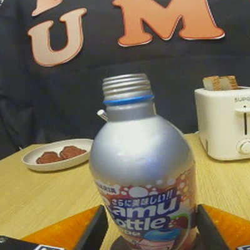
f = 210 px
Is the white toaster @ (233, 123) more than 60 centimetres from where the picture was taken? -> No
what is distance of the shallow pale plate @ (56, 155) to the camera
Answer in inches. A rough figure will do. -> 23 inches
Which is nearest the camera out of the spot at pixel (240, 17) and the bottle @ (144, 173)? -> The bottle @ (144, 173)
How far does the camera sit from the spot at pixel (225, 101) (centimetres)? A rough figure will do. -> 36 centimetres
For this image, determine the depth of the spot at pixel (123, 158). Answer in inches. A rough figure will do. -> 4 inches
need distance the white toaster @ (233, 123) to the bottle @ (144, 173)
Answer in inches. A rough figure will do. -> 13 inches
